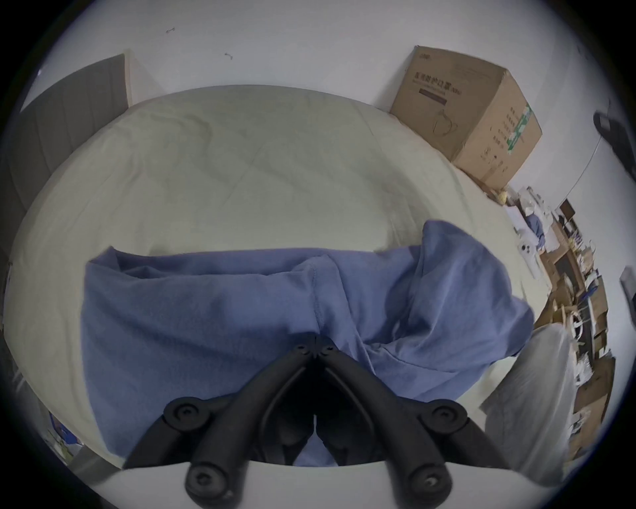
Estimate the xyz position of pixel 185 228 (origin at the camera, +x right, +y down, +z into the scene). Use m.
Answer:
(-0.120, -0.024, 0.143)

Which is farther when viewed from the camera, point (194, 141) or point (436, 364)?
point (194, 141)

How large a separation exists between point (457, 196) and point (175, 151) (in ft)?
1.849

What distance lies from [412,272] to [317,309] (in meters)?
0.099

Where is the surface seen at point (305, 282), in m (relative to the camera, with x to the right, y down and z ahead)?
(-0.008, 0.018, 0.123)

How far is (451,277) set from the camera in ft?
0.434

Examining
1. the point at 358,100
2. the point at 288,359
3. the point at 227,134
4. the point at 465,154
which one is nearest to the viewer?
the point at 288,359

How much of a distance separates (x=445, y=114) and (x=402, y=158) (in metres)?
0.524

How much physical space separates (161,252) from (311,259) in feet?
0.423

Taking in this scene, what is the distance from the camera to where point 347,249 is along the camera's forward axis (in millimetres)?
176

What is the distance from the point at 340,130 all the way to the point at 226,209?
0.335 metres

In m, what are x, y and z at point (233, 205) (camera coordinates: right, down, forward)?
(-0.084, -0.049, 0.170)

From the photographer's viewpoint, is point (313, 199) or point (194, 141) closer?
point (313, 199)

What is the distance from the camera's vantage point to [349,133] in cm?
36.7

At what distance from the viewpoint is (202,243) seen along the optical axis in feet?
0.460

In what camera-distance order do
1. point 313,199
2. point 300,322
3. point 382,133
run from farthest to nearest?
point 382,133, point 313,199, point 300,322

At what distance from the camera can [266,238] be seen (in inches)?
6.26

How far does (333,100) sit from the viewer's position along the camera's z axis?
2.015ft

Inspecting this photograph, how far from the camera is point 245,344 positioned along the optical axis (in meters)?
0.098

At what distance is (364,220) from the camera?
20.4 cm

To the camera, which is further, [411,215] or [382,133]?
[382,133]

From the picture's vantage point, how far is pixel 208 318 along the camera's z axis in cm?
9.5

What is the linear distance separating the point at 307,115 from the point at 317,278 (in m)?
0.443
